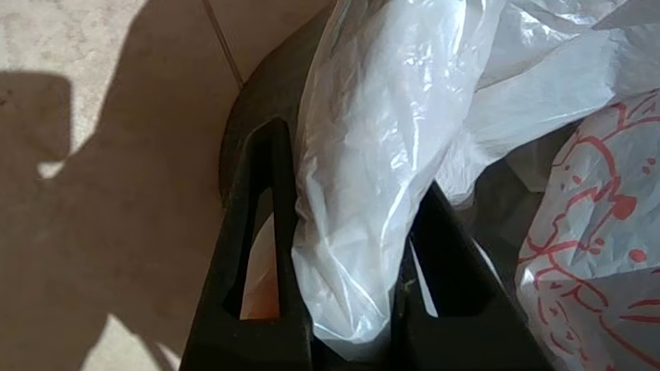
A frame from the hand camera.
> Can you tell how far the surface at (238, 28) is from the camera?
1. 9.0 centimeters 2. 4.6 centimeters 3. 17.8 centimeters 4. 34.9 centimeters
4
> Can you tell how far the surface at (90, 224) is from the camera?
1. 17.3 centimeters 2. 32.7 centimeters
2
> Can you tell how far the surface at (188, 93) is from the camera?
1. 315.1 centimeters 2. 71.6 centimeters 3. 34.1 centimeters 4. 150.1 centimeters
3
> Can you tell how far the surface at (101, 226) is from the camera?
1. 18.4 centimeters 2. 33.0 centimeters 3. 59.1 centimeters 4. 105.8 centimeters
2
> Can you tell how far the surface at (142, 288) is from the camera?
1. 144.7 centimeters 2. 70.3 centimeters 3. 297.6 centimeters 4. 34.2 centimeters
4
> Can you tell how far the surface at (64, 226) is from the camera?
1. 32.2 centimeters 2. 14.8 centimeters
1
